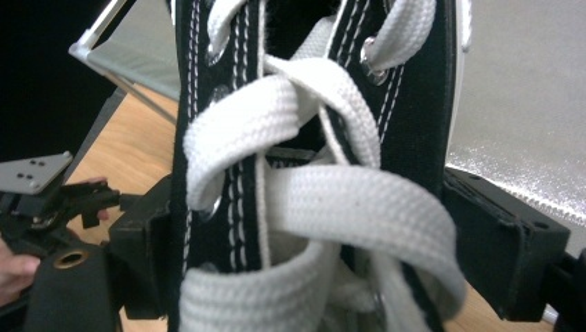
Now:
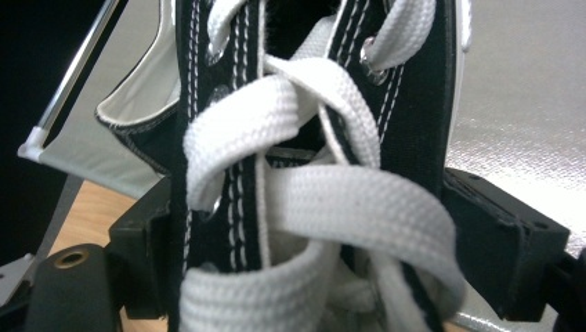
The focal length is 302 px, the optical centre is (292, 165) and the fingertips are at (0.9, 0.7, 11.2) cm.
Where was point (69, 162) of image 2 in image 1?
[114, 62]
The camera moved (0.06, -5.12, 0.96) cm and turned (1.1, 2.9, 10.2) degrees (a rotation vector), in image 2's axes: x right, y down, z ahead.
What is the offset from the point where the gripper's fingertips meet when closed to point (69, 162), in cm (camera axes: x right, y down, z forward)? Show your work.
Same point in image 1: (114, 62)
Lens distortion: small
Without the rotation = (114, 62) rotated by (-1.1, -2.9, -10.2) degrees = (78, 100)
Shift in y = 100 - 162 = -62 px
Pixels from centre = 100 - 165 = -65 px
Depth = (focal length * move down - pixels from centre * move ahead) / shift = (302 * (-5.12) - (-65) * 0.96) / (-62) = (-1546.24 - (-62.4)) / (-62) = -1483.84 / (-62) = 23.9 cm
Right of the camera: about -17.8 cm
Down from the camera: about -0.2 cm
Offset = (right, down, depth) - fingertips = (-17.8, -0.2, 23.9) - (0.9, 0.7, 11.2) = (-18.7, -0.9, 12.7) cm
Between the fingers? no
